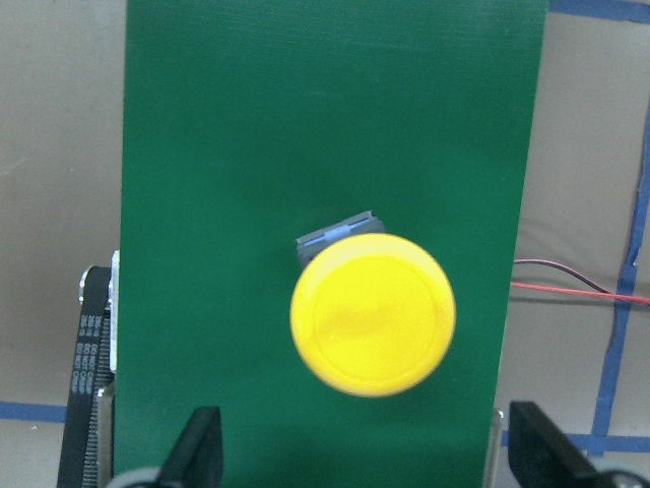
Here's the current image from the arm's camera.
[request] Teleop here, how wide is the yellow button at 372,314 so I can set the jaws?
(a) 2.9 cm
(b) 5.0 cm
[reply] (b)
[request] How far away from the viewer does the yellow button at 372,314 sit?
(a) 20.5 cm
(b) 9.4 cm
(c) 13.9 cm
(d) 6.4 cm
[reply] (c)
